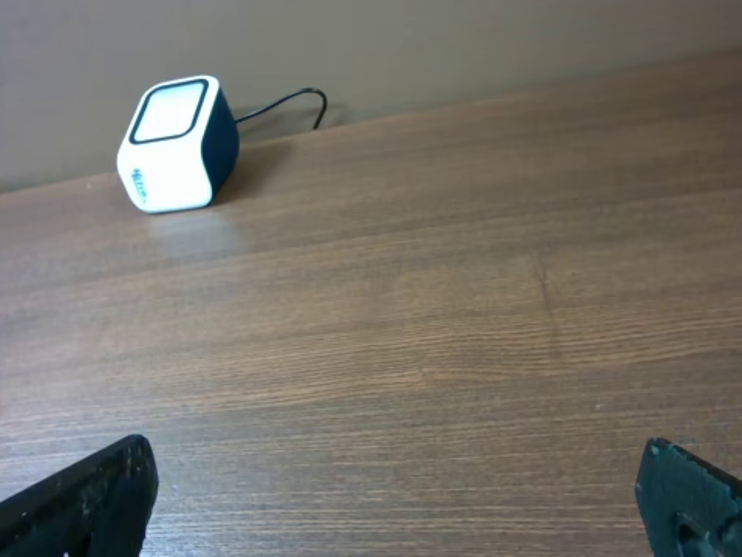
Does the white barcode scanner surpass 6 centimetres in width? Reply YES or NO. YES
